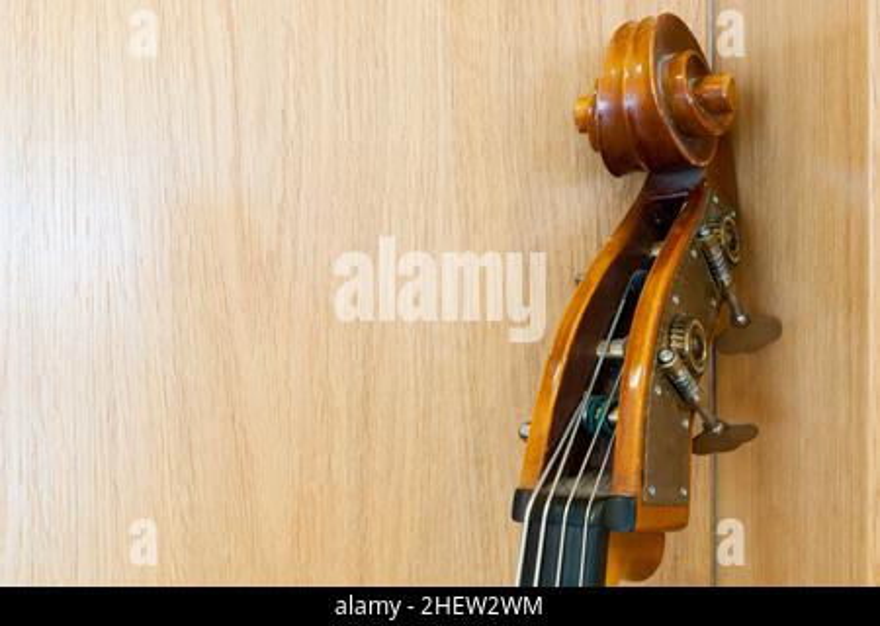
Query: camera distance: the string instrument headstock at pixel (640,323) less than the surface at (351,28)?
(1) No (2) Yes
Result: (2) Yes
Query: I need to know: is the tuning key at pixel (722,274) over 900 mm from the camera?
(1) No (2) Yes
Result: (2) Yes
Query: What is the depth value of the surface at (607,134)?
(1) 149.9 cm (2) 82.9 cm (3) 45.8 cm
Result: (1) 149.9 cm
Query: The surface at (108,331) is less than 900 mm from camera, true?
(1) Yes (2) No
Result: (2) No
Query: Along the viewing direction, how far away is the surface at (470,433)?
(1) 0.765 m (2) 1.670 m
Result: (2) 1.670 m
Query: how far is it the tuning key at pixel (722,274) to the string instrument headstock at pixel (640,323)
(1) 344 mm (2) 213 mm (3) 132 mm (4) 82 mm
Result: (3) 132 mm
